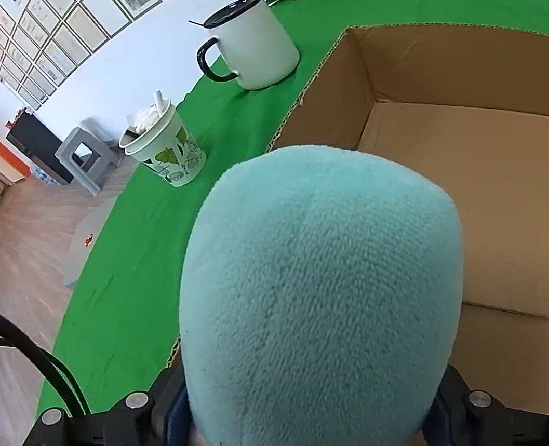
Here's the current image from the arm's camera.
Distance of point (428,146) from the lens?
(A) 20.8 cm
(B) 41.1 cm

(A)

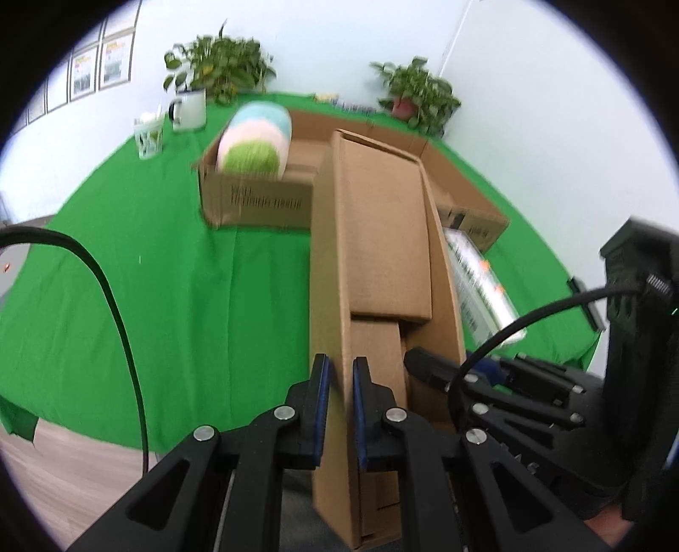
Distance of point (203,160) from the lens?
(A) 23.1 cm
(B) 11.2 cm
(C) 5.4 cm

(A)

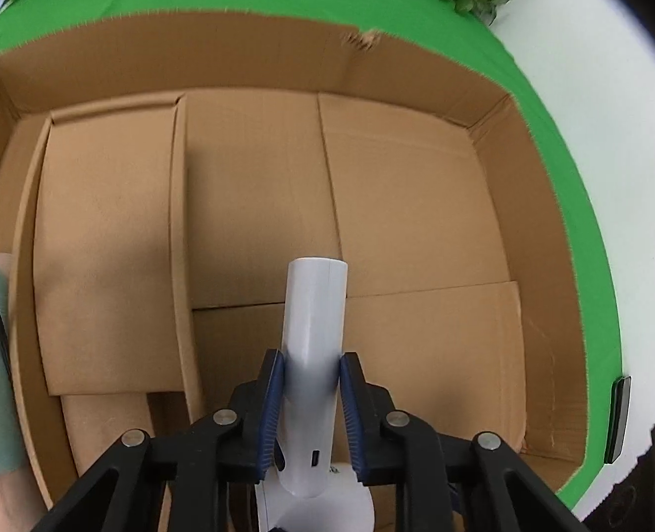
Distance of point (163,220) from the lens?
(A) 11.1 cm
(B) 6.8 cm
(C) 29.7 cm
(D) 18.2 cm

(A)

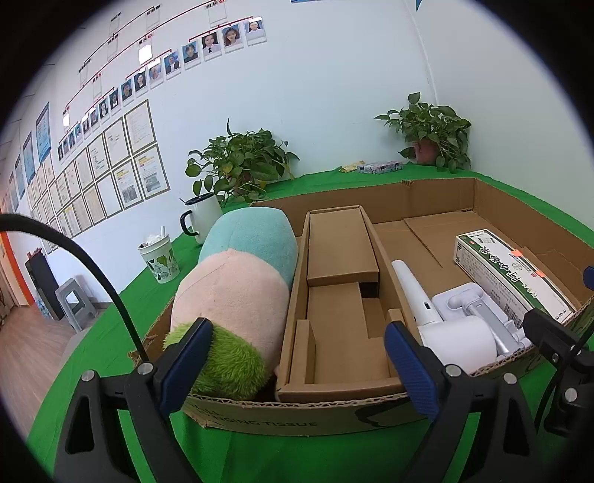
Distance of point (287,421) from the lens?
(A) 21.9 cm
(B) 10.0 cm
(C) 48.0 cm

(B)

